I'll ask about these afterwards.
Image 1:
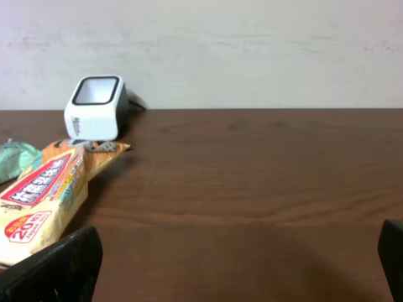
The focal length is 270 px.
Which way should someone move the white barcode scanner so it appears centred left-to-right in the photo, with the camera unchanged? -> right
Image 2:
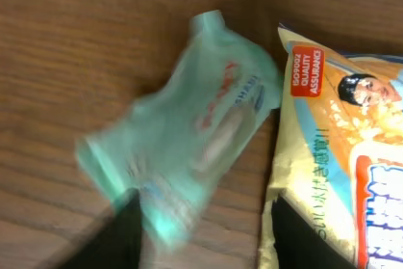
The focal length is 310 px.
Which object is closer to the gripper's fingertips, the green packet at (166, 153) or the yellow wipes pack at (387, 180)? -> green packet
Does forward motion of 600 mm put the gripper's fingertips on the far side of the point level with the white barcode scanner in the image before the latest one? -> Yes
